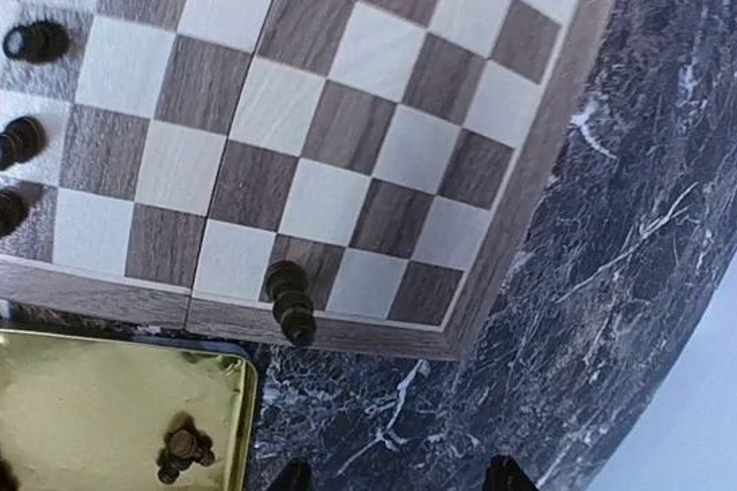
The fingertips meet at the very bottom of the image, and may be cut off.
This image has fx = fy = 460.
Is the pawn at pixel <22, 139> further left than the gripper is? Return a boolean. true
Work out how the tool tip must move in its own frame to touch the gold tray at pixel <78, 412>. left 169 mm / down 74 mm / forward 72 mm
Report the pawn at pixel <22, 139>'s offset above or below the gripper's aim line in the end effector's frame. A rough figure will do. up 70 mm
